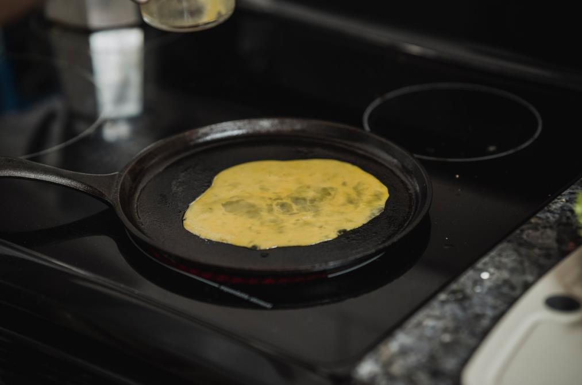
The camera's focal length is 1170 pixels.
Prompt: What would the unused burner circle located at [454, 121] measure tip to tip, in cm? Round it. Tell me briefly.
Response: Estimated 17 centimetres.

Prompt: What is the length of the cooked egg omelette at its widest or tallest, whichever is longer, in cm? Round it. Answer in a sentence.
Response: It's about 17 centimetres long.

